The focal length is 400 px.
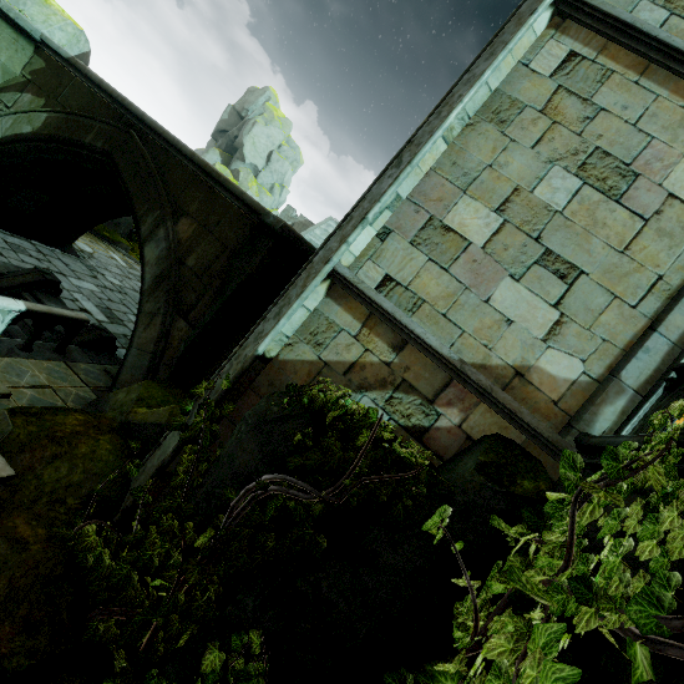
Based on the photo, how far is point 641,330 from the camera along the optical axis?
4.29 meters

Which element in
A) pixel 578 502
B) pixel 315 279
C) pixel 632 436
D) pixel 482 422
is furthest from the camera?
pixel 315 279

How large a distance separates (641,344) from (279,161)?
48793mm

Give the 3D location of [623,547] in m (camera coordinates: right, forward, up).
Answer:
(1.54, 2.14, -1.12)

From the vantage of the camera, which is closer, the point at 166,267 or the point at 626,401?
the point at 626,401

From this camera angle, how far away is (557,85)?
15.7 feet

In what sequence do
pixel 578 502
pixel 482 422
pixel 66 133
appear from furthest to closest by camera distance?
pixel 66 133
pixel 482 422
pixel 578 502

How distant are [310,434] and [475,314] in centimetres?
240

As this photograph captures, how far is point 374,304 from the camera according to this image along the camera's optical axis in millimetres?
4904

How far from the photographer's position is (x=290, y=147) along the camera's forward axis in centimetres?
4899

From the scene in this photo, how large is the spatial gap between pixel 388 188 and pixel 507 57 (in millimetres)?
2280

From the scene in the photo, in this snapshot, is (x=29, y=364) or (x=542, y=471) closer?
(x=542, y=471)

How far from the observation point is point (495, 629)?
107 inches

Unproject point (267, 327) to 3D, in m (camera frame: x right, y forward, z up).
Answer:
(-0.96, 5.22, 0.20)

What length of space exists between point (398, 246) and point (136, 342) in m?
6.05

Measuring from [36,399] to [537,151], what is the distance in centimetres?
845

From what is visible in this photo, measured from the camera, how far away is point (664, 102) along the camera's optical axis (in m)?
4.48

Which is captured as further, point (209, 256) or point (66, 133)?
point (66, 133)

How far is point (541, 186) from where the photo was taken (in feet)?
15.4

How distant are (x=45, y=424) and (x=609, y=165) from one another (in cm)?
764

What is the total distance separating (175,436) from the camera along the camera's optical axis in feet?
17.6

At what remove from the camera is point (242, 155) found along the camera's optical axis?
1791 inches

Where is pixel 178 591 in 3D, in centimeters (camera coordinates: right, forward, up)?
(-163, 416, -249)
